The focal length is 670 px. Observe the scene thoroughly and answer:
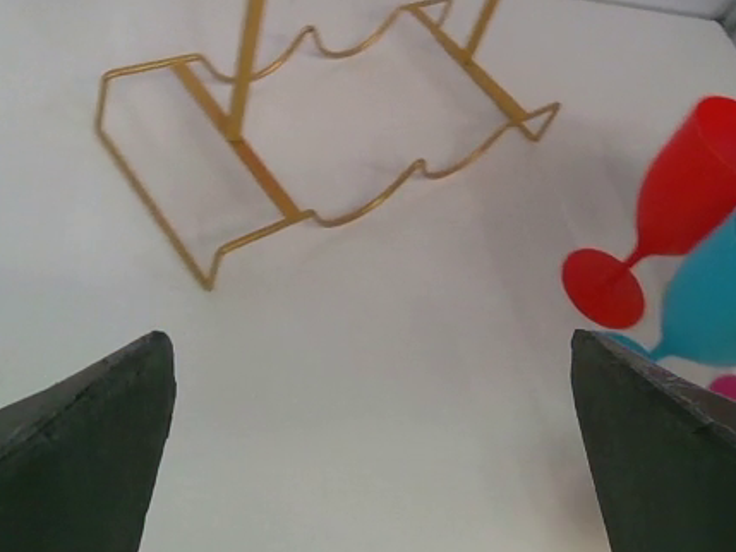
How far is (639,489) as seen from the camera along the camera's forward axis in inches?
4.41

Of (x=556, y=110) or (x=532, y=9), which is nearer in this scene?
(x=556, y=110)

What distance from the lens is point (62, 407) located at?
0.102 meters

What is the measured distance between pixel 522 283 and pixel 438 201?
0.092m

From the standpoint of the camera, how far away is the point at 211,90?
1.694 ft

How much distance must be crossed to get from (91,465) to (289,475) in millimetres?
279

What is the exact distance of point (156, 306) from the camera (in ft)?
1.329

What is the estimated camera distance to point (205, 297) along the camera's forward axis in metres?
0.418

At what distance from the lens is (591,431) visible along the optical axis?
137 mm

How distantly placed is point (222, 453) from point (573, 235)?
1.107 feet

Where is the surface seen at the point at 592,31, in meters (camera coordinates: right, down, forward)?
(0.256, -0.278, 0.748)

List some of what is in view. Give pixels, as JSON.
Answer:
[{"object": "gold wire wine glass rack", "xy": [256, 11]}]

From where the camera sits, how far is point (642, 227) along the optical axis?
458mm

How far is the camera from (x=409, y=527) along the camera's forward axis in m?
0.379

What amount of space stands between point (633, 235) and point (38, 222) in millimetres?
464

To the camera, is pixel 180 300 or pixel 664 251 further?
pixel 664 251

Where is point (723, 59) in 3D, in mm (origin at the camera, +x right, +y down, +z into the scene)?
(440, -269, 809)

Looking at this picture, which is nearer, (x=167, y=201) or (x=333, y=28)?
(x=167, y=201)
